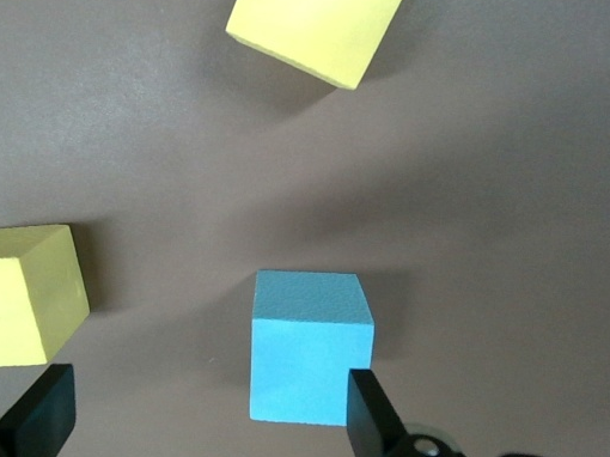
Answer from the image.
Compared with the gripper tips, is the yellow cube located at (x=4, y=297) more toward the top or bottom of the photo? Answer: top
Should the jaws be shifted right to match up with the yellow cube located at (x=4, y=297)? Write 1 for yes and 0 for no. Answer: 0
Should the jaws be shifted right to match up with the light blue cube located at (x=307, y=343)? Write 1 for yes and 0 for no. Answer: 1
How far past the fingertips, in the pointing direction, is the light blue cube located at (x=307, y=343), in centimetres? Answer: 6.5 cm
